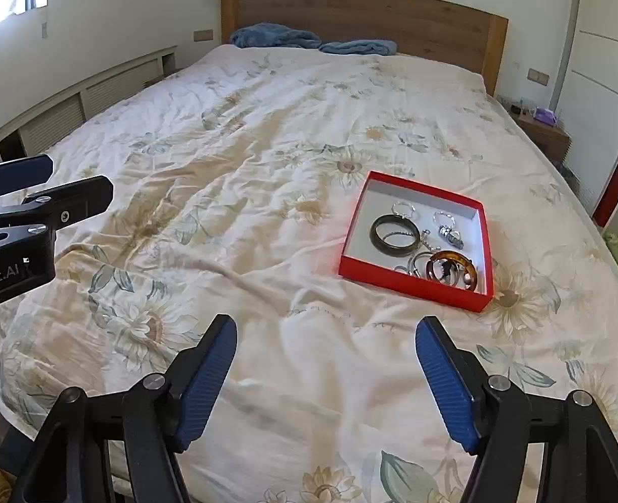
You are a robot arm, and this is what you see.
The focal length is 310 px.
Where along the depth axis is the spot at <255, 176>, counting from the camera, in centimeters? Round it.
58 cm.
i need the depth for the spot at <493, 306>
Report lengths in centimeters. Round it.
36 cm.
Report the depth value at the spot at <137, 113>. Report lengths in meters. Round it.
0.90 m.
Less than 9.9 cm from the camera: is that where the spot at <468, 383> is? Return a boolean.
True
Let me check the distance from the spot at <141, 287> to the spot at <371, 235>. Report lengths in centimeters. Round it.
33 cm.
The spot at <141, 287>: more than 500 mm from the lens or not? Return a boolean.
False
